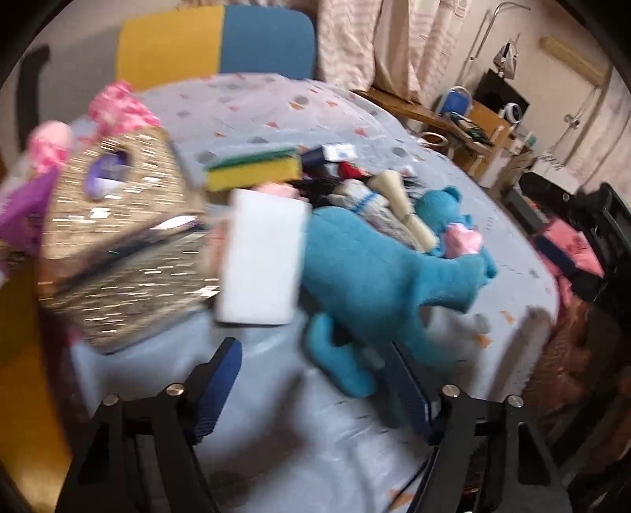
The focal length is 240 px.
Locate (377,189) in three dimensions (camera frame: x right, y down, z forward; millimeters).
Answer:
(74, -100, 260)

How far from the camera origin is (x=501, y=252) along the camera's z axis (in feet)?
1.158

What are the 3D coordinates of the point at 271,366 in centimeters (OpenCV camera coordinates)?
(-3.1, 6.8, 17.2)

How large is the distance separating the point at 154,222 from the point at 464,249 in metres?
0.322

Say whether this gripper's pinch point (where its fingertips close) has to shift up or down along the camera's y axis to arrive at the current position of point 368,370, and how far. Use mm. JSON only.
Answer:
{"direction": "down", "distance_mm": 36}

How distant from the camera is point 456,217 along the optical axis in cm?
27.6

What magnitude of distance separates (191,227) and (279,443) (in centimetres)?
15.0

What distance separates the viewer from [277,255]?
174 millimetres

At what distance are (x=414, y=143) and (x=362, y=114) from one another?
16.8 cm

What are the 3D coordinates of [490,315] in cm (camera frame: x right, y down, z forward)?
(23.1, 5.1, 25.2)

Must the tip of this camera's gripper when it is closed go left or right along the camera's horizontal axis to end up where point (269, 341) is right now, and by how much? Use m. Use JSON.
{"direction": "left", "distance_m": 0.034}

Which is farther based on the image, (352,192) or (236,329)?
(352,192)

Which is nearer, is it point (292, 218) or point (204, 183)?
point (292, 218)

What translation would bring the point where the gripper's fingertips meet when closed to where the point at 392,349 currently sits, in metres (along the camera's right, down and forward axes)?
(0.036, -0.002, -0.028)

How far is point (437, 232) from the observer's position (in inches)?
11.06

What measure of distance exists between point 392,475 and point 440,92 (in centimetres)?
204.8

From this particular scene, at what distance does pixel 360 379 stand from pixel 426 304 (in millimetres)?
80

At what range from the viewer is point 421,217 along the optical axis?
0.283m

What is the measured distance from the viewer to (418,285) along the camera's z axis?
0.556ft

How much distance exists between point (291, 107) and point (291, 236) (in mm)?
418

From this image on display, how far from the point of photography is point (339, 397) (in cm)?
16.8

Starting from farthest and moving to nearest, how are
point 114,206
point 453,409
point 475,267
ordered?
point 475,267 > point 114,206 > point 453,409

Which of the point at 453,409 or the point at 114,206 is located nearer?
the point at 453,409

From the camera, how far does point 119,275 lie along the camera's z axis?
99 millimetres

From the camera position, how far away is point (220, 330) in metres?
0.179

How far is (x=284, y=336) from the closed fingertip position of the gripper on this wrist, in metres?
0.064

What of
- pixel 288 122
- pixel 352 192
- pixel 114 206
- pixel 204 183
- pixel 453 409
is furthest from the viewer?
pixel 288 122
